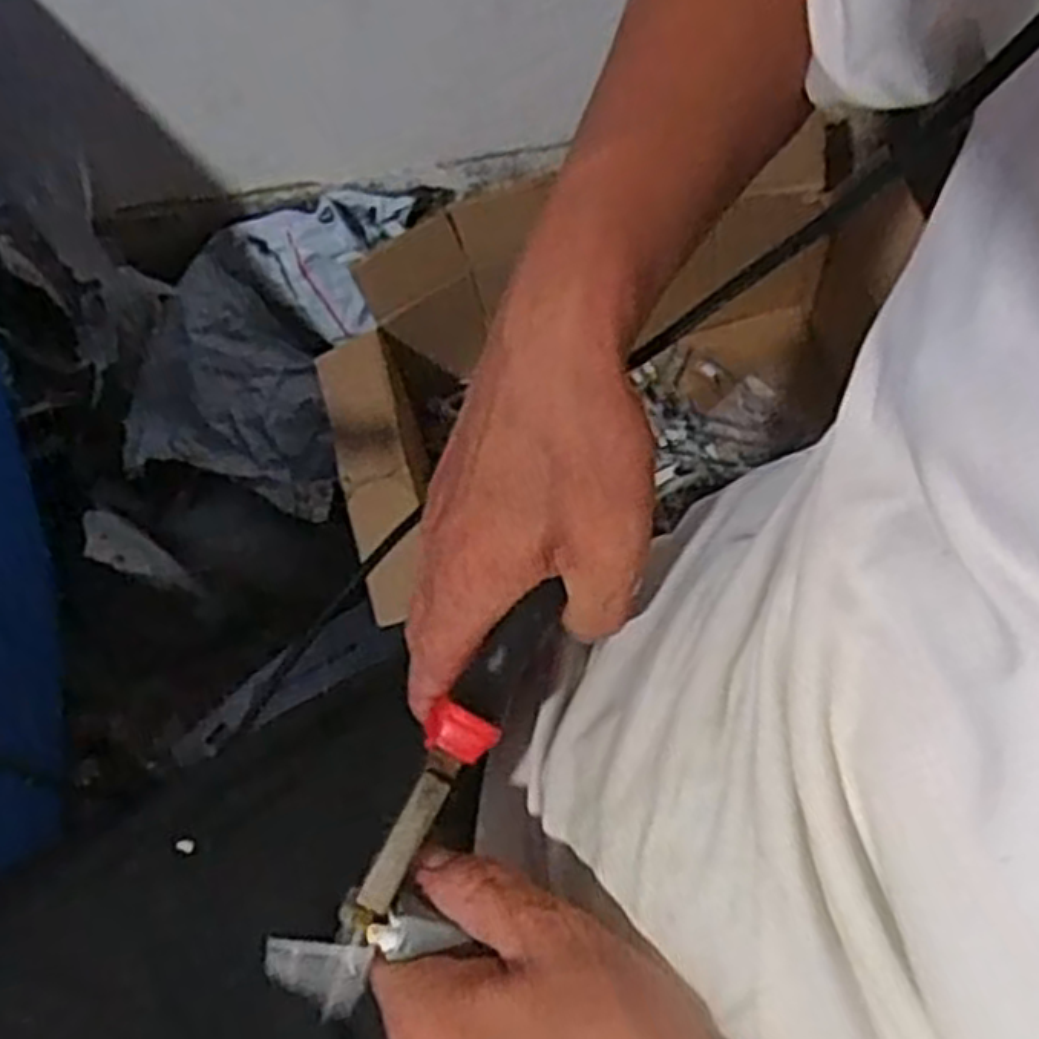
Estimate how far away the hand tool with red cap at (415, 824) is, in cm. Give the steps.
Opposite edges: (473, 711), (341, 936)
Physical span ≈ 7.8 cm
Span in pixels = √((473 − 341)² + (936 − 711)²) = 261 px
Focal length ≈ 1060 px
Distance = focal length × physical span ÷ span in pixels = 1060 × 7.8 ÷ 261 = 31.7 cm
